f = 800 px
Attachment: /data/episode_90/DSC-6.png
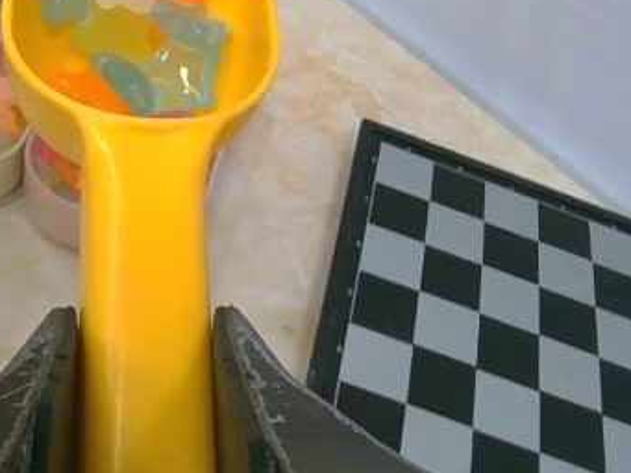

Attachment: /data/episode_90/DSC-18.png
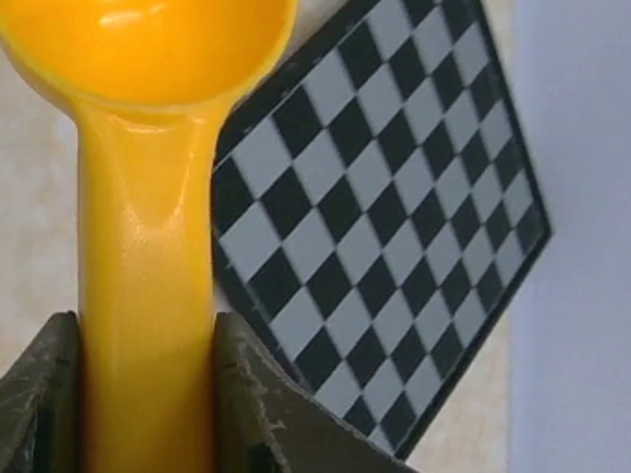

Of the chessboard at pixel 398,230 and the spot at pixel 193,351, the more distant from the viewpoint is the chessboard at pixel 398,230.
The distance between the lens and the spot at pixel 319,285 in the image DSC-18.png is 53.0 centimeters.
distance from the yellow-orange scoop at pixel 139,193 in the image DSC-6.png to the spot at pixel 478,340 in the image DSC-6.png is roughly 34.7 centimeters
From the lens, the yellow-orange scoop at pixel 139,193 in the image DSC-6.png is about 13.7 centimeters away.
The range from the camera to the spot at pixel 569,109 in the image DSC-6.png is 62.0 centimeters.
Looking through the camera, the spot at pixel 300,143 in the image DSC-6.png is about 53.4 centimeters away.
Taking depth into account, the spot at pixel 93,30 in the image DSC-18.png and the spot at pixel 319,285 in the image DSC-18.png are 40.8 centimeters apart.
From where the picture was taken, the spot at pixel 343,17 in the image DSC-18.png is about 51.8 centimeters away.
